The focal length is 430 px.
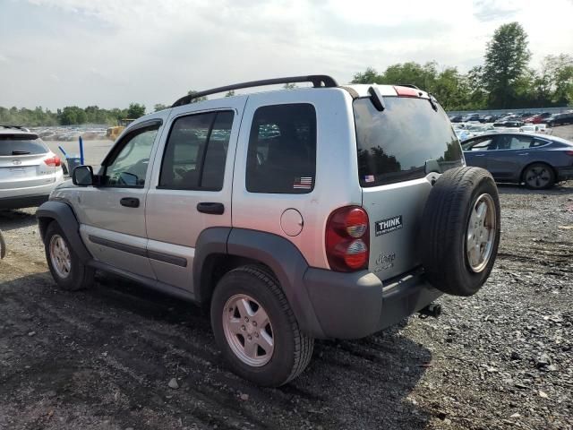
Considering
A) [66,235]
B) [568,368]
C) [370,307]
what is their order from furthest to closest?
[66,235], [568,368], [370,307]

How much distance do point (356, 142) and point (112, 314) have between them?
9.87 ft

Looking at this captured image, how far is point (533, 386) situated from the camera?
9.35ft

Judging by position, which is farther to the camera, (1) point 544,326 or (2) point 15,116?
(2) point 15,116

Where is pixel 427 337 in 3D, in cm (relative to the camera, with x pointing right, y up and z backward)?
(117, -101, -356)

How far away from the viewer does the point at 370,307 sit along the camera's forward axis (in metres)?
2.43

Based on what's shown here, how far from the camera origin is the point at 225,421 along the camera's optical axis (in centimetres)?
262

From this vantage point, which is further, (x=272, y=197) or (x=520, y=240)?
(x=520, y=240)

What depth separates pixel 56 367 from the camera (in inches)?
129

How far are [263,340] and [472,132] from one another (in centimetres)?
3086

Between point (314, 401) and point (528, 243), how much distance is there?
4.65 metres

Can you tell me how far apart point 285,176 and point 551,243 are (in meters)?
4.99

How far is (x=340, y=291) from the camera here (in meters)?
2.43

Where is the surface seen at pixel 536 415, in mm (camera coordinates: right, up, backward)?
(1497, -1197, -2576)

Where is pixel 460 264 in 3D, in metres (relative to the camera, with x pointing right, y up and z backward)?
(1.10, -0.31, -2.72)

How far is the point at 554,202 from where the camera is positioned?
9047 millimetres

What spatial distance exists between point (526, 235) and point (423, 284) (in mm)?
4543

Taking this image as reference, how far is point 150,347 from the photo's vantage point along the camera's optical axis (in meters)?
3.52

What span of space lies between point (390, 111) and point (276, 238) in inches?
45.6

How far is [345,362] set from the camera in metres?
3.23

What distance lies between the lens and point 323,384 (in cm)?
297

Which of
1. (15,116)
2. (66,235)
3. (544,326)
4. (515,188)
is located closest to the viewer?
(544,326)
